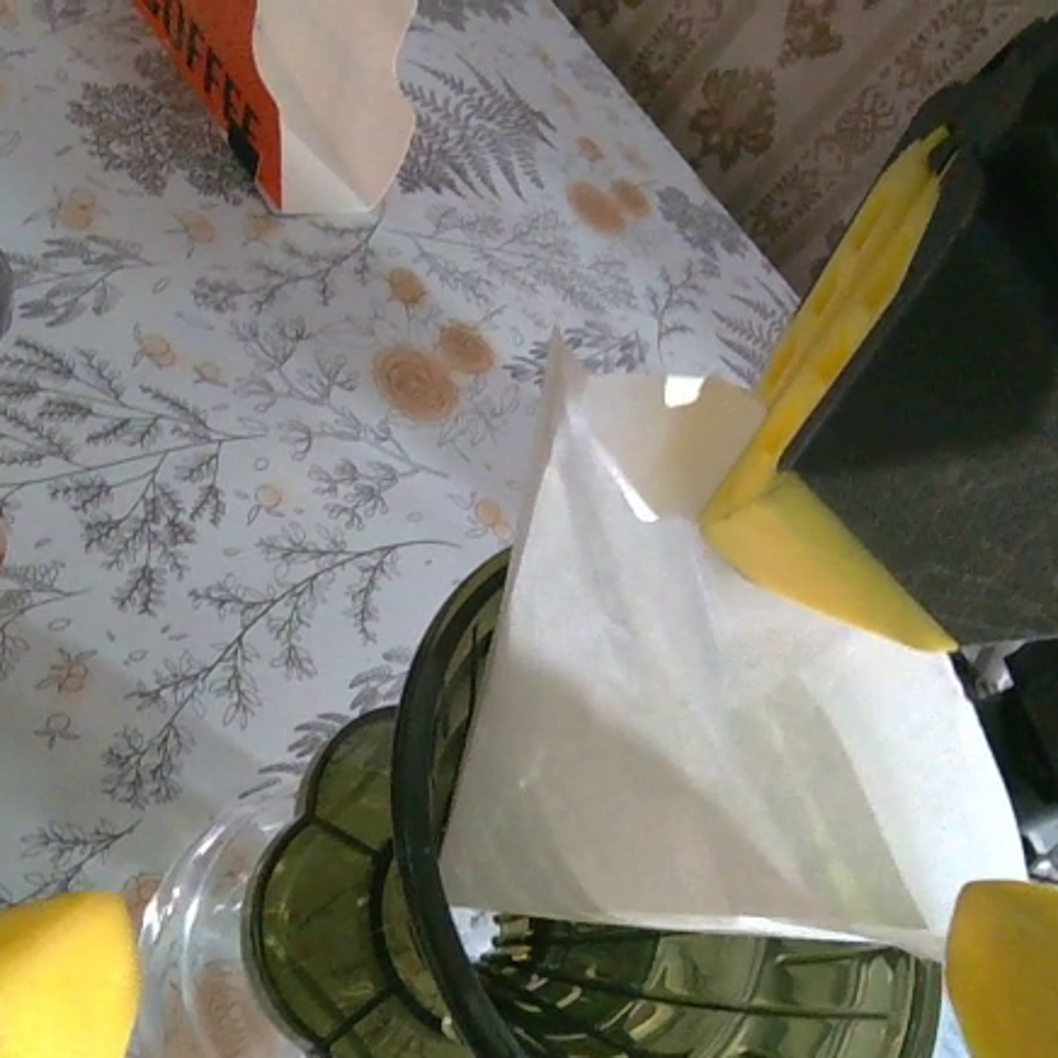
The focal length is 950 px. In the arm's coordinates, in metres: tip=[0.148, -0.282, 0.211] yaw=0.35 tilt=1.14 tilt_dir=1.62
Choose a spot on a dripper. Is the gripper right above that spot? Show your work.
Dripper: at (360, 974)
Going straight down, the gripper lands at: (429, 977)
Offset right in the image ~ 0.020 m, ignoring height (the point only appears left of the landing spot because of the viewpoint)
Offset up in the image ~ 0.015 m
Image right, in the arm's axes = (cos(yaw), sin(yaw)) = (cos(0.35), sin(0.35)) = (0.939, 0.343)
Image up, in the arm's axes = (-sin(yaw), cos(yaw)) = (-0.343, 0.939)
Move = offset right * image right + offset up * image up = 0.020 * (0.939, 0.343) + 0.015 * (-0.343, 0.939) = (0.014, 0.021) m
Target = tip + move = (0.148, -0.282) + (0.014, 0.021) = (0.162, -0.261) m
Length of the move = sqrt(0.014**2 + 0.021**2) = 0.025 m
Lined up (within 0.02 m)? 0.025 >= 0.02, so no
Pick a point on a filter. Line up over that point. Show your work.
Filter: at (714, 729)
Going straight down, the gripper lands at: (429, 977)
Offset right in the image ~ 0.033 m
Offset up in the image ~ 0.033 m
Image right, in the arm's axes = (cos(yaw), sin(yaw)) = (cos(0.35), sin(0.35)) = (0.939, 0.343)
Image up, in the arm's axes = (-sin(yaw), cos(yaw)) = (-0.343, 0.939)
Move = offset right * image right + offset up * image up = 0.033 * (0.939, 0.343) + 0.033 * (-0.343, 0.939) = (0.020, 0.042) m
Target = tip + move = (0.148, -0.282) + (0.020, 0.042) = (0.168, -0.240) m
Length of the move = sqrt(0.020**2 + 0.042**2) = 0.047 m
Lined up before the move (within 0.02 m)? 0.047 >= 0.02, so no
